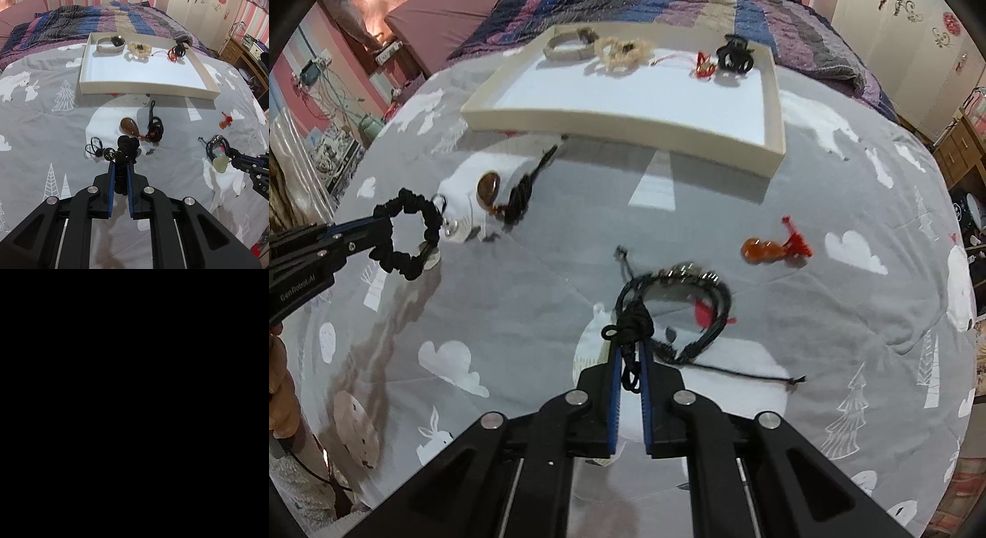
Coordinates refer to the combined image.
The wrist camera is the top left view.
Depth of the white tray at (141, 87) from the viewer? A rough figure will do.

Approximately 24 centimetres

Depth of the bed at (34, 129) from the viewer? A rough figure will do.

Approximately 19 centimetres

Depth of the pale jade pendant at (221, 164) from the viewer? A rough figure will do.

Approximately 18 centimetres

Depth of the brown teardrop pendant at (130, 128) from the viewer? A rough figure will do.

Approximately 21 centimetres

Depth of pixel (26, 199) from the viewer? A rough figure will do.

Approximately 13 centimetres

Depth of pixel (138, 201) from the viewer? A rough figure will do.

Approximately 7 centimetres

